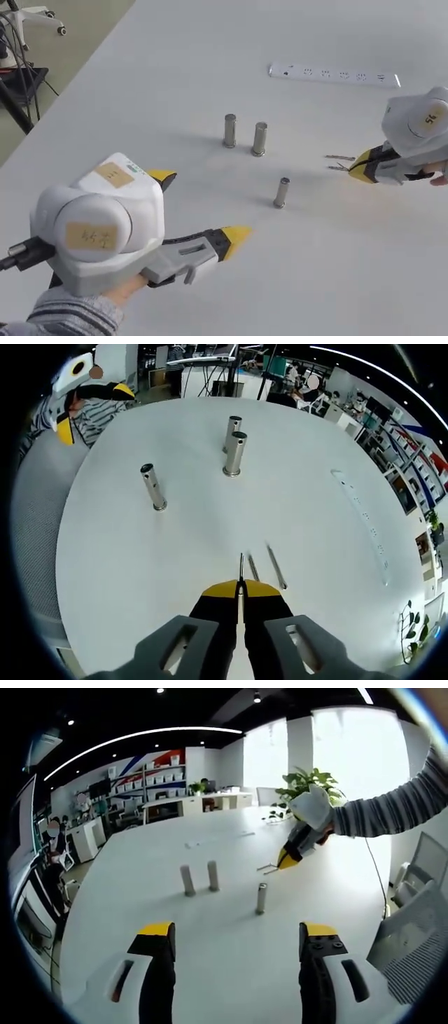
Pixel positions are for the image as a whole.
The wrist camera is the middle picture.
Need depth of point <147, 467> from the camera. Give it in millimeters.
~117 millimeters
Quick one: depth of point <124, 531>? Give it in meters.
~0.146 meters
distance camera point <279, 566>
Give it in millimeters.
~158 millimeters
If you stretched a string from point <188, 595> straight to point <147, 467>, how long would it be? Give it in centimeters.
~13.0 centimeters
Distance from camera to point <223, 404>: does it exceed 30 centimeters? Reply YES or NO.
YES
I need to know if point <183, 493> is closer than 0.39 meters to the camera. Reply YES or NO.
YES
